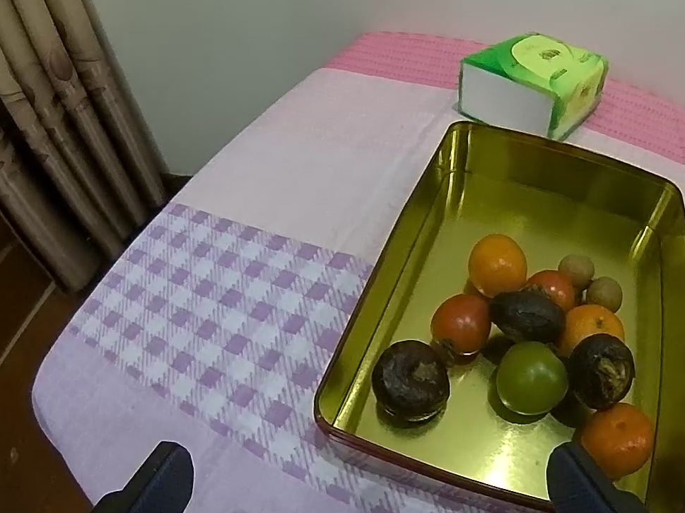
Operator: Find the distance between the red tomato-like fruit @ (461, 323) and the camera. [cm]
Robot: 22.2 centimeters
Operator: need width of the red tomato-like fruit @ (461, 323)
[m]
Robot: 0.031 meters
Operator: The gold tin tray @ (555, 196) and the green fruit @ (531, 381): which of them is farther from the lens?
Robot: the gold tin tray
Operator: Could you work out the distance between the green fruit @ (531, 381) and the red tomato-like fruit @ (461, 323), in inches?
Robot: 1.9 inches
